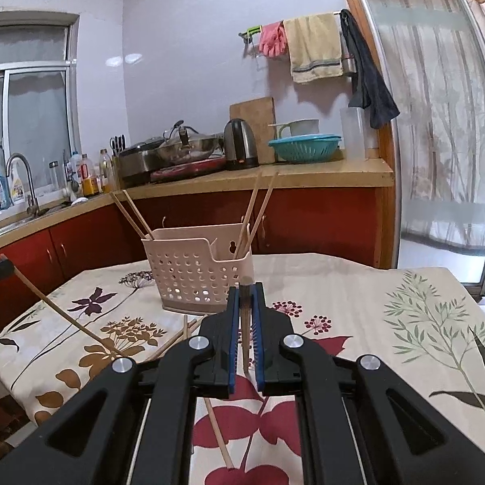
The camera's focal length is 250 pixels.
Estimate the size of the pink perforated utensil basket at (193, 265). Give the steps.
Actual span: about 15.4 cm
Edge pixels: (196, 226), (201, 314)
Span in the image = sqrt((201 - 196)^2 + (314 - 226)^2) = 88 px
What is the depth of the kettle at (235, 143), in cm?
106.5
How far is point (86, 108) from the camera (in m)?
1.313
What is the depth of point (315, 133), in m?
0.865
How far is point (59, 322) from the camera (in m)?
0.404
